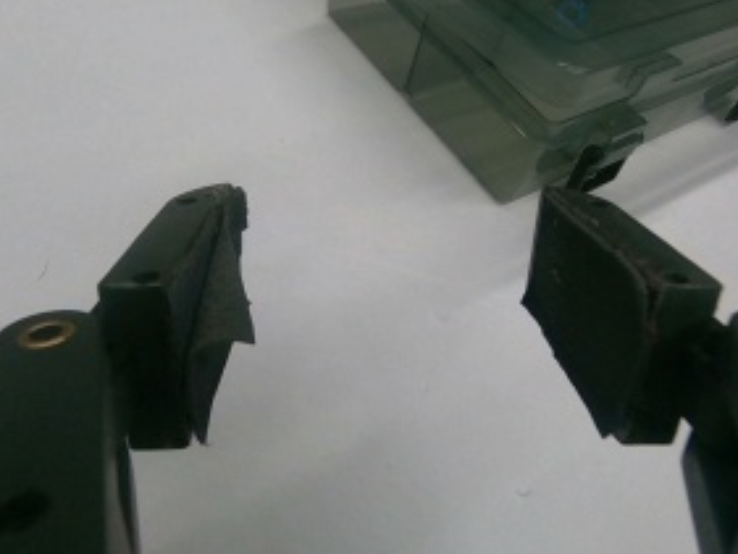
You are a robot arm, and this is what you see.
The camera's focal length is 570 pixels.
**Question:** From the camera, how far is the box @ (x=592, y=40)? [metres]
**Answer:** 0.175 metres.

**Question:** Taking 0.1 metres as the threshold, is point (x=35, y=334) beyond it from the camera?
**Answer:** No.

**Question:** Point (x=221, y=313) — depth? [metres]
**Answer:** 0.094 metres.

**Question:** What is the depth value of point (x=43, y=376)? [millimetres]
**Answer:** 66 millimetres.

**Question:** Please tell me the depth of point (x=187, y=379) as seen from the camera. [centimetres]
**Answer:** 8.2 centimetres.

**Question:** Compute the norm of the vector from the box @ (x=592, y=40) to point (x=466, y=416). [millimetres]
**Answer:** 120 millimetres.

